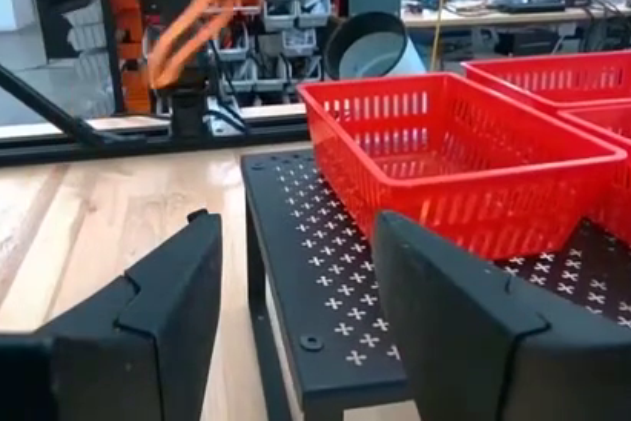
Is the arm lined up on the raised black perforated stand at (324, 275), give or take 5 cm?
no
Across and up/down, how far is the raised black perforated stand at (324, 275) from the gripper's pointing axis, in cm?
right: 2.6 cm, down: 8.5 cm
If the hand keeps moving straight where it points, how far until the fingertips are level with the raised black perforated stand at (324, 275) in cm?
10.4 cm
